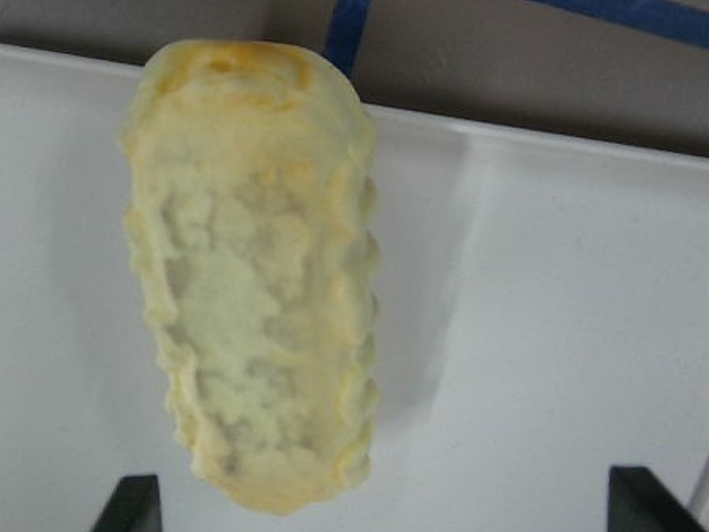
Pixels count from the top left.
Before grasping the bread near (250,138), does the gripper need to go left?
Yes.

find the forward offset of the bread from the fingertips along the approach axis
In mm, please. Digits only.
23

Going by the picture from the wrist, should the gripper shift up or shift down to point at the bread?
up

